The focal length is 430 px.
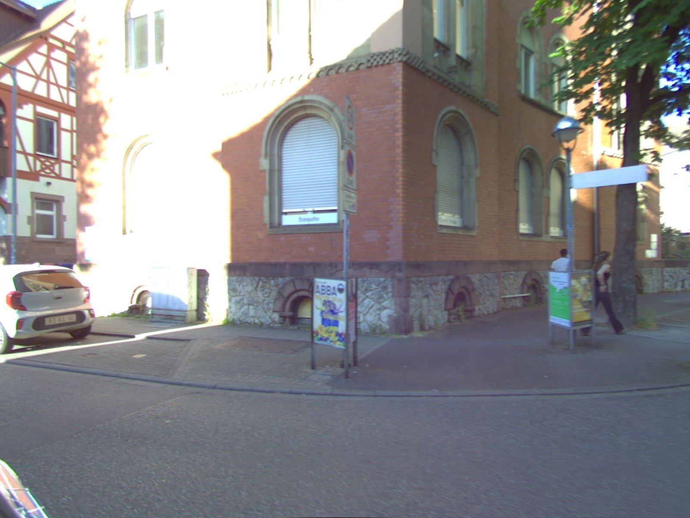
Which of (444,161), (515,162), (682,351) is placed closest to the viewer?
(682,351)

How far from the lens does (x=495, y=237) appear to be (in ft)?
36.5

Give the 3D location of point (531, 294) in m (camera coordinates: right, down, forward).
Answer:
(5.50, 1.01, 12.77)

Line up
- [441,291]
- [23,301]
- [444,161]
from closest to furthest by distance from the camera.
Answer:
[23,301]
[441,291]
[444,161]

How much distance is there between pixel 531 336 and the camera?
818 centimetres

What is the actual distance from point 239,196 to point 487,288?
248 inches

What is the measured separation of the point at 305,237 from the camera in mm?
9025

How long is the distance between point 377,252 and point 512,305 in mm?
5536

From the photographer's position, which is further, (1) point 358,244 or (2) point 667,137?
(2) point 667,137

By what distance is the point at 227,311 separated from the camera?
9.67m

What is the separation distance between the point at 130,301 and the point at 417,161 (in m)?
8.00

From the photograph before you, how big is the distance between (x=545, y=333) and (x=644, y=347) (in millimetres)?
1610

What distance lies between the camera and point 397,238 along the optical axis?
8.23 m

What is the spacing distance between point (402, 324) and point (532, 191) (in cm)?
797

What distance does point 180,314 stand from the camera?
979 cm

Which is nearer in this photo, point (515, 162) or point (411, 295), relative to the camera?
point (411, 295)

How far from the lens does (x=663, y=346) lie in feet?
23.6

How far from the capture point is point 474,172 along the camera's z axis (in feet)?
34.3

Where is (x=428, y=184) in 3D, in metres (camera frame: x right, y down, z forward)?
(1.71, -1.48, 8.82)

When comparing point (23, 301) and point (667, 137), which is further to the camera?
point (667, 137)

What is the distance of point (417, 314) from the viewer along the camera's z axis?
329 inches

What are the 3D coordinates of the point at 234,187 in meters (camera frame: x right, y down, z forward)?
(-2.48, -1.57, 9.69)

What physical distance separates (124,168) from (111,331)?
4.53 meters
